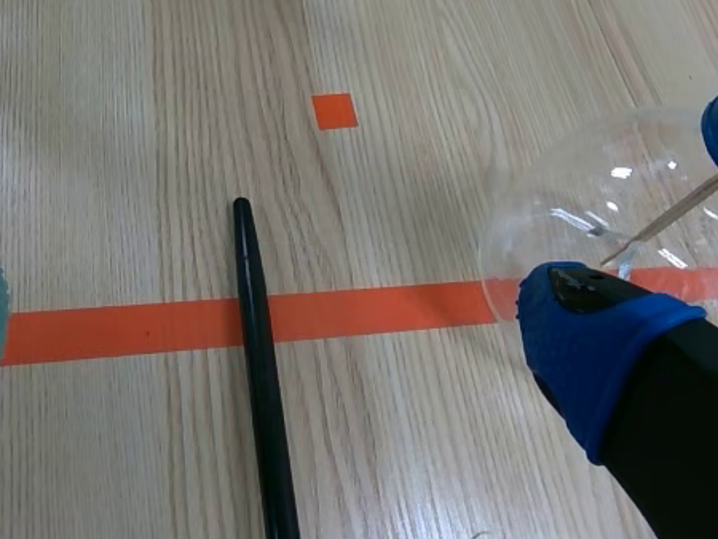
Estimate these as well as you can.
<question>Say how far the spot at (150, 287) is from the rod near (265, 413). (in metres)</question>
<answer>That's roughly 0.067 metres.</answer>
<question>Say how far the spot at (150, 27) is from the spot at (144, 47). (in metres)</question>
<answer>That's roughly 0.013 metres.</answer>
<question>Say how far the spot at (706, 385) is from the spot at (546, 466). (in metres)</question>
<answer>That's roughly 0.191 metres.</answer>
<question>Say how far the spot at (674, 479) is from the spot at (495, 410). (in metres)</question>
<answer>That's roughly 0.178 metres.</answer>
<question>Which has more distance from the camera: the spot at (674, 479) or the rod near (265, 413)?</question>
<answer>The rod near (265, 413) is the more distant one.</answer>
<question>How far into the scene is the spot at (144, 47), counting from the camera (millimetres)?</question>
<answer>It's 285 millimetres away.</answer>
